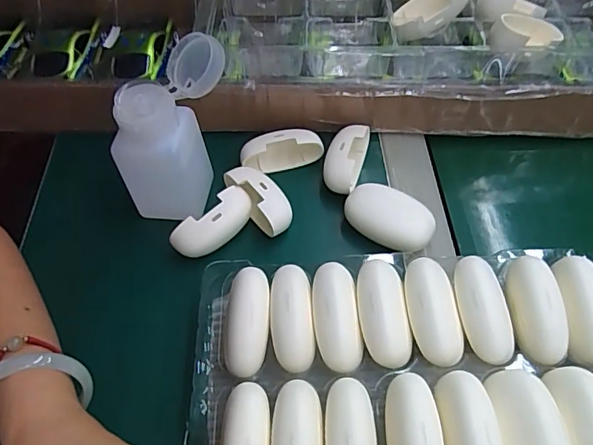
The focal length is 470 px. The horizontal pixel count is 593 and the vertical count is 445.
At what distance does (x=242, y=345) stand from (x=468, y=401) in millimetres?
133

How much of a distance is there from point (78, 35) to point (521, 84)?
40.5cm

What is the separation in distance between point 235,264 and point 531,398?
198mm

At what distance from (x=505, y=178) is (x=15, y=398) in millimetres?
439

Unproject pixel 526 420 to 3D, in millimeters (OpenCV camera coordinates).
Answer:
(125, 108, 257)

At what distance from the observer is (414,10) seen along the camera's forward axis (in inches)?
16.10

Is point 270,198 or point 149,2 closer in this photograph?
point 270,198

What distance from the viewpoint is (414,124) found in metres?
0.418

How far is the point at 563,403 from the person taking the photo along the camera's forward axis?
10.53 inches

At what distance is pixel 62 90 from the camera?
0.406 meters

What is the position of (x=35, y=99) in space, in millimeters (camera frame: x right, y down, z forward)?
(-228, -108, 412)

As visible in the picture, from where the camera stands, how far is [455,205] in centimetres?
49.9

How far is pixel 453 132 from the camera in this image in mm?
422

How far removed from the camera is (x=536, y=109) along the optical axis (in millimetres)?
396

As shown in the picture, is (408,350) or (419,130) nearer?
(408,350)

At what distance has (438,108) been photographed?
0.403 metres

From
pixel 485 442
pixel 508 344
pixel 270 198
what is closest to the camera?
pixel 485 442

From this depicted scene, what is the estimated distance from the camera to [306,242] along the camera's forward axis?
388mm

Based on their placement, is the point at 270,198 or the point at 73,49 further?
the point at 73,49

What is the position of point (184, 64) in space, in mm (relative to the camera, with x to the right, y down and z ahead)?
(-77, -108, 324)

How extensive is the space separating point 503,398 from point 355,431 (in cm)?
8.7

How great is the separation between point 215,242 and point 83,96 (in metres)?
0.185

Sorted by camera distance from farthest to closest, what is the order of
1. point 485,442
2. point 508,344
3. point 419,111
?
point 419,111
point 508,344
point 485,442
